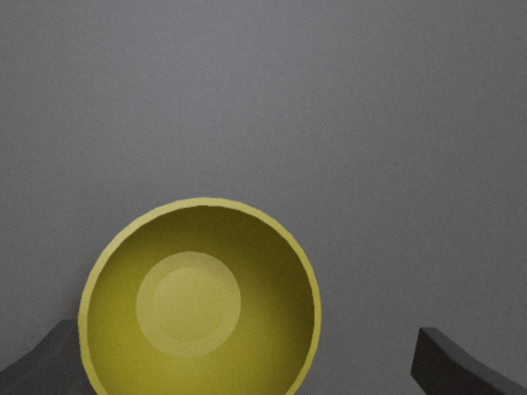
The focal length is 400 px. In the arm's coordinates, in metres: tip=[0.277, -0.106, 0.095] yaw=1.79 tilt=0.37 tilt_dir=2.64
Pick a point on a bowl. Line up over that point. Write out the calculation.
Bowl: pixel (199, 321)
Spot straight below the gripper: (202, 309)
Gap right in the image ≈ -0.001 m
Gap up in the image ≈ -0.006 m
Image right, in the arm's axes = (cos(yaw), sin(yaw)) = (cos(1.79), sin(1.79)) = (-0.217, 0.976)
Image up, in the arm's axes = (-sin(yaw), cos(yaw)) = (-0.976, -0.217)
Move = gap right × image right + gap up × image up = -0.001 × (-0.217, 0.976) + (-0.006) × (-0.976, -0.217) = (0.006, 0.000) m
New position = tip + move = (0.277, -0.106) + (0.006, 0.000) = (0.283, -0.106) m
Length of the move = √(0.006² + 0.000²) = 0.006 m
Lined up to begin with (within 0.02 m)? 0.006 < 0.02, so yes
